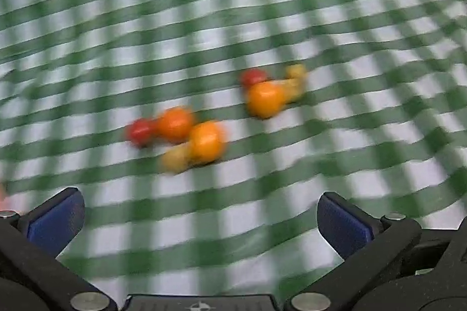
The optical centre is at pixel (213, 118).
**Determine the 3D coordinates of the loose fruits in the camera frame, defined as x forward, y left, z up, and express them in inches.**
[14.5, -0.1, -1.4]

